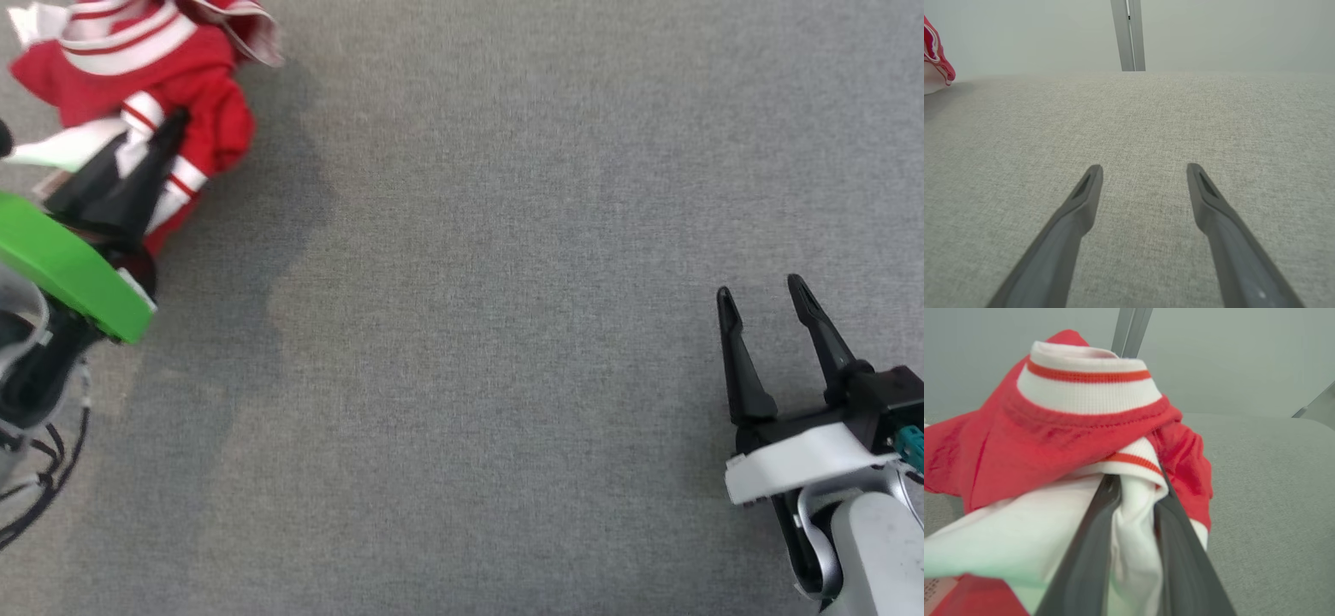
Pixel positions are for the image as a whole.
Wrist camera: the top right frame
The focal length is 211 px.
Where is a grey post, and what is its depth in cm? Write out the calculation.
Pixel: (1128, 34)
Edges: (1116, 36), (1142, 34)
Span in pixels = sqrt((1142 - 1116)**2 + (36 - 34)**2) = 26 px
Physical span ~ 7.4 cm
Depth = focal length * physical span / span in pixels = 211 * 7.4 / 26 = 60.1 cm
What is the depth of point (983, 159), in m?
0.175
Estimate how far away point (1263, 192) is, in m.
0.125
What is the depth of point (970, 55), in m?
0.743
